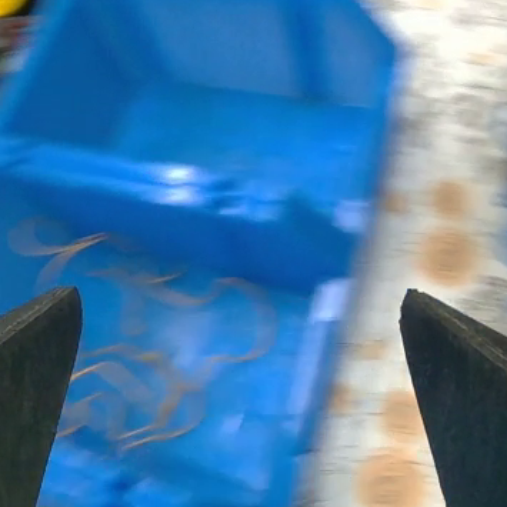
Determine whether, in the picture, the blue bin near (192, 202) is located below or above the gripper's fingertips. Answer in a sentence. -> The blue bin near (192, 202) appears above the gripper's fingertips in the picture.
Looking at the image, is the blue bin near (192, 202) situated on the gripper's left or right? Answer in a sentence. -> Relative to the gripper, the blue bin near (192, 202) is on the left.
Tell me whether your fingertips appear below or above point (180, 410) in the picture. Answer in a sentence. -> The fingertips appear above point (180, 410) in the picture.
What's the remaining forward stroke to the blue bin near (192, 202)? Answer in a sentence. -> In the pointing direction, the distance still to close between the jaws and the blue bin near (192, 202) is 4.8 in.
